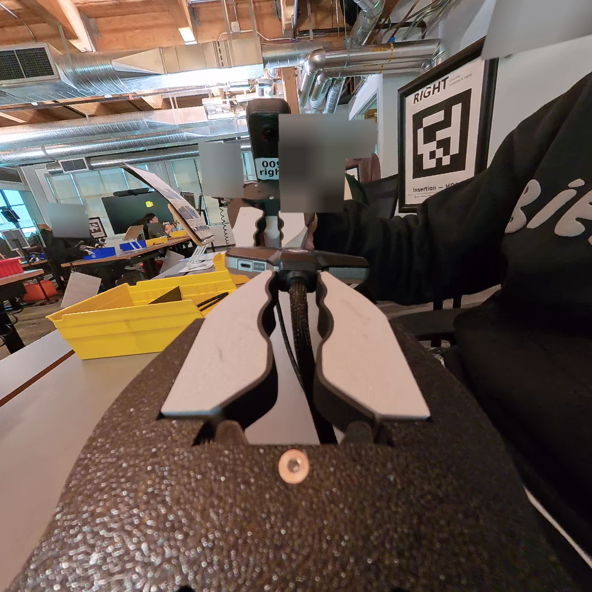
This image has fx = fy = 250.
Q1. i need the depth for the switch @ (298, 261)
[m] Format: JSON
A1. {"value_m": 0.14}

Q2. The yellow bin @ (128, 320) — depth? [m] Format: JSON
A2. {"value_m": 0.45}

Q3. Next: the grey table @ (48, 416) or the framed marker board @ (442, 134), which is closer to the camera? Format: JSON
A3. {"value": "grey table"}

Q4. Which is farther away in this picture, the spot at (18, 341) or the spot at (114, 5)? Format: JSON
A4. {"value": "spot at (114, 5)"}

